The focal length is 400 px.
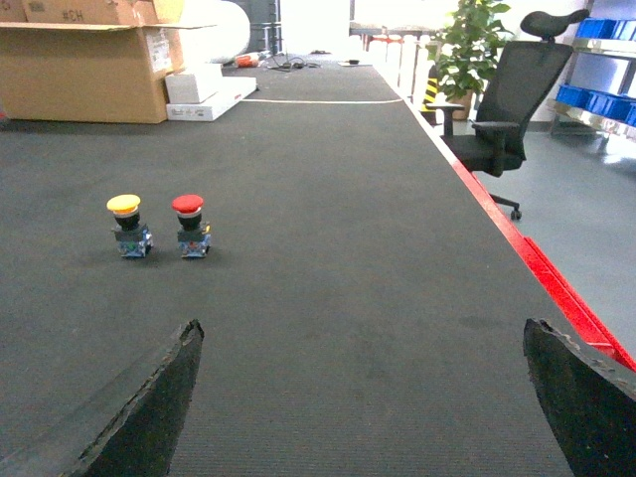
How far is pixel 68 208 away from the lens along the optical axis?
672 mm

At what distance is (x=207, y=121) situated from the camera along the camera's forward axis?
1.17 meters

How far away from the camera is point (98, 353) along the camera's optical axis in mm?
388

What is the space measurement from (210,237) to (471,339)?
0.35 metres

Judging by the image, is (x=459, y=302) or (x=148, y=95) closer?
(x=459, y=302)

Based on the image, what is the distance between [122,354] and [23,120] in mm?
1130

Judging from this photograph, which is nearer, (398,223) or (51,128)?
(398,223)

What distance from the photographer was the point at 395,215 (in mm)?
666

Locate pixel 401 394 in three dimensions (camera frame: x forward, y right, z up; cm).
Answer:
(35.1, 6.9, -12.9)

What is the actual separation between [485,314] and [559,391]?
38.1 centimetres

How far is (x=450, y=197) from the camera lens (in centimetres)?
73.4

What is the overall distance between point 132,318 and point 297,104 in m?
1.12

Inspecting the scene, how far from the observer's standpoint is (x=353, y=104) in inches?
54.84

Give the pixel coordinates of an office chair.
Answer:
[507, 94]

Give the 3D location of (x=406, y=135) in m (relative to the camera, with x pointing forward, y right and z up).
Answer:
(1.071, 0.225, 0.302)

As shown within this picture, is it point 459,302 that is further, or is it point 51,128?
point 51,128

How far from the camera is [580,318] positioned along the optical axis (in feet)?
1.46

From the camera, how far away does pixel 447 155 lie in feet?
3.10
